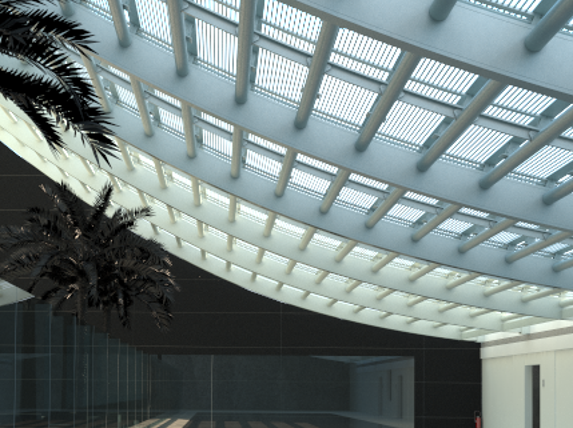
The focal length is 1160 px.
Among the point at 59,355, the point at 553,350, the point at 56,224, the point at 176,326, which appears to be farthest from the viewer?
the point at 176,326

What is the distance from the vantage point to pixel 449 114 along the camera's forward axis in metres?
14.6

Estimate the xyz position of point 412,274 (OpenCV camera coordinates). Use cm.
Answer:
(310, 152, 2911)

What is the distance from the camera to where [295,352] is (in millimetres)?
41730

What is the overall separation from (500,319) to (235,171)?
1546cm

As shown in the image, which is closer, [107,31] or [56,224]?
[107,31]

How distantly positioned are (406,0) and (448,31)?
0.49 m

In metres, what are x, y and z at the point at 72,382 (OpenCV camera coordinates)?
(-3.53, 2.78, 18.93)

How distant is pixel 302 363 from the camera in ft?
132

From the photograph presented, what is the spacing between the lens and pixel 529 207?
57.5 feet

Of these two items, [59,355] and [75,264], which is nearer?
[59,355]

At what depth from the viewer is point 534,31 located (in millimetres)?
11150

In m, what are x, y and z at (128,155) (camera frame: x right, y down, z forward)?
(-3.76, -1.37, 27.90)

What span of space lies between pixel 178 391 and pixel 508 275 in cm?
1901

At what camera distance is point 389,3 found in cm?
1151

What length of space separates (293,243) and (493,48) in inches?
719

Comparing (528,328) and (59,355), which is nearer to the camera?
(59,355)

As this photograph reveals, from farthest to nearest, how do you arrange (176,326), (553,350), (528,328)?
(176,326) → (528,328) → (553,350)

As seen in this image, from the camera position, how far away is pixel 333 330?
41.9m

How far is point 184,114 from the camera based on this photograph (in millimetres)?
19873

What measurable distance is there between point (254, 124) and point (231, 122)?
13.3 inches

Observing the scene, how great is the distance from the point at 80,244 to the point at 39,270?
44.5 feet

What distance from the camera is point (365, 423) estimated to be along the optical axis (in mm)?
40188
